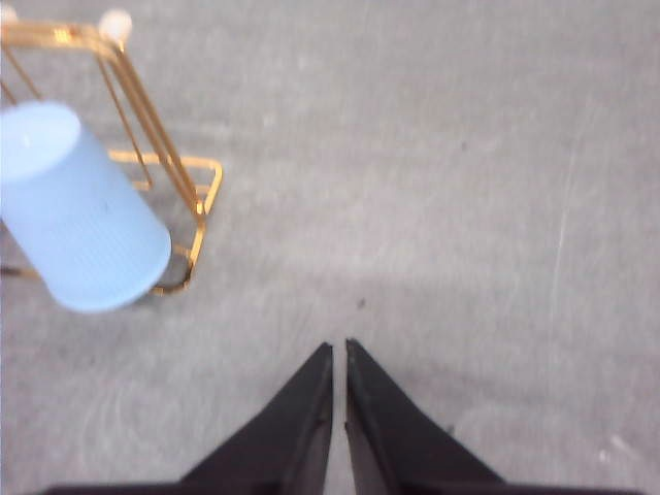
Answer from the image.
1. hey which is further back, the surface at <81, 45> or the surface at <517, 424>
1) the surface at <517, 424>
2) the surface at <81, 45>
1
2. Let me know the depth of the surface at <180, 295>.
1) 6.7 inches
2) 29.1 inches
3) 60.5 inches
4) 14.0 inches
4
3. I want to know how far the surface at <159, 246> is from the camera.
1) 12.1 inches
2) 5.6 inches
1
